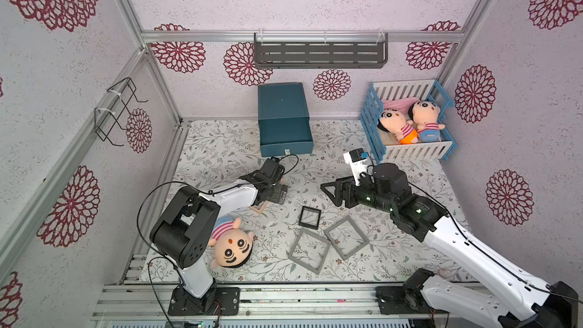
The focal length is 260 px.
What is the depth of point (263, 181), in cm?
75.4
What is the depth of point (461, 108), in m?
1.010
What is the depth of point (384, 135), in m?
1.097
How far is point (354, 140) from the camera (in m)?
1.169
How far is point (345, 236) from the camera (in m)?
0.882
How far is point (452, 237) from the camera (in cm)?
48.8
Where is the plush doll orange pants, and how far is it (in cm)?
(392, 121), 104.9 cm
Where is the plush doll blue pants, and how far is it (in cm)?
(425, 113), 104.5 cm
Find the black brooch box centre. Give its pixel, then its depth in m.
(309, 217), 0.930 m
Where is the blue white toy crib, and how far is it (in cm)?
(401, 119), 103.8 cm
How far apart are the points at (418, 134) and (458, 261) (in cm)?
65.1
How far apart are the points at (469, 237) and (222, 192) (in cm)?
49.8
